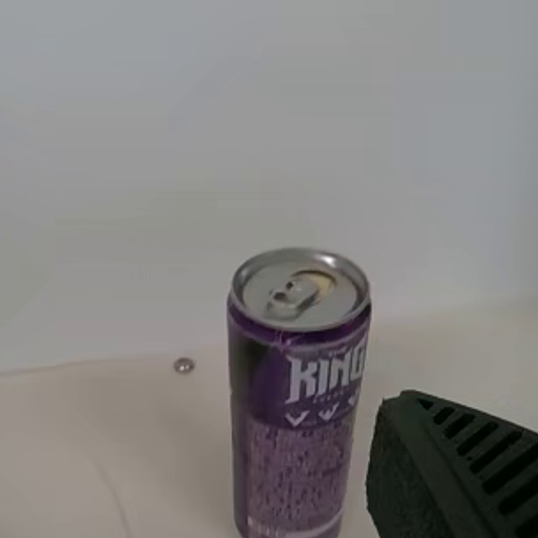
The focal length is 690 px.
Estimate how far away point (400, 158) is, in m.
0.412
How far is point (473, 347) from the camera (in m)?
0.457
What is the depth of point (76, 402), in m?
0.447
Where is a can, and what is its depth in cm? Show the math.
Position in the image: (299, 305)
Edge pixels: (232, 403), (356, 403)
Apparent size = 356 − 232 = 124 px
True size ≈ 5.2 cm
Depth = focal length × true size / apparent size = 690 × 5.2 / 124 = 28.9 cm
